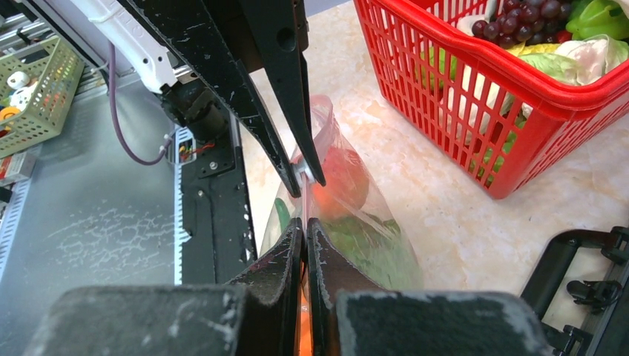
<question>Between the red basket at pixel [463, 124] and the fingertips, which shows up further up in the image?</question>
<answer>The red basket at pixel [463, 124].</answer>
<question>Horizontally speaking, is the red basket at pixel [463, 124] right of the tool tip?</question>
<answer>Yep.</answer>
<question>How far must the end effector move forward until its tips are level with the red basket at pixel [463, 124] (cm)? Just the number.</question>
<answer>19.7</answer>
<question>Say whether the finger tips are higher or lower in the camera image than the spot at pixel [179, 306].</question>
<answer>Higher.</answer>
